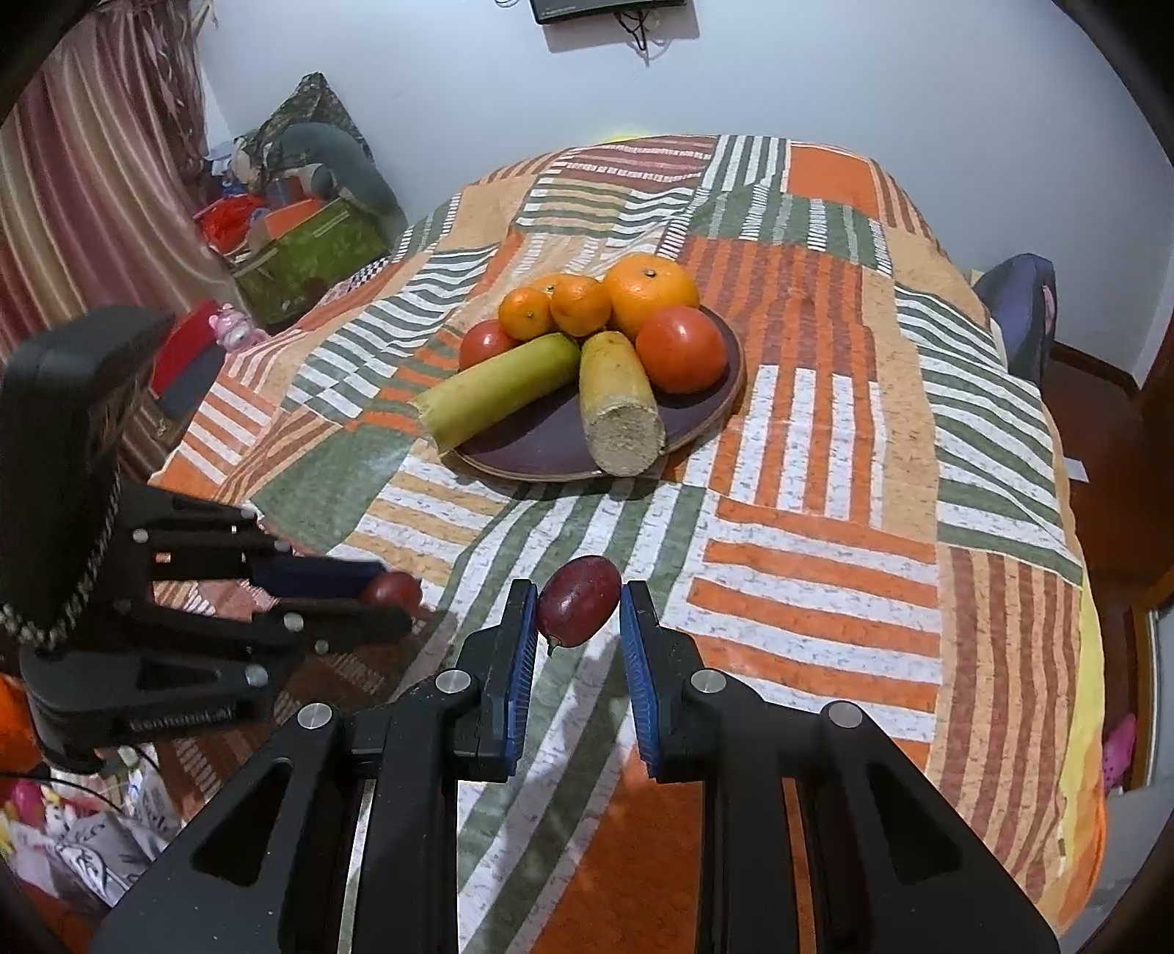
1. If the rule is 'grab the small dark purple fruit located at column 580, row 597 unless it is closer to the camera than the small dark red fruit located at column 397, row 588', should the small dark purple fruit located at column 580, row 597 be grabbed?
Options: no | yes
no
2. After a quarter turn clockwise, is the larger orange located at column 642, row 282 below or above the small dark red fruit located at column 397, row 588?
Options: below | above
below
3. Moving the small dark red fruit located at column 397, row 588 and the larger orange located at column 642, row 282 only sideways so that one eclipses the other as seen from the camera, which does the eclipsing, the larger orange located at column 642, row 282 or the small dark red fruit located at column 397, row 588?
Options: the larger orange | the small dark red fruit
the small dark red fruit
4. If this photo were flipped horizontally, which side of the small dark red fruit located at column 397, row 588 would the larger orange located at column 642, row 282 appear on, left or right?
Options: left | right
left
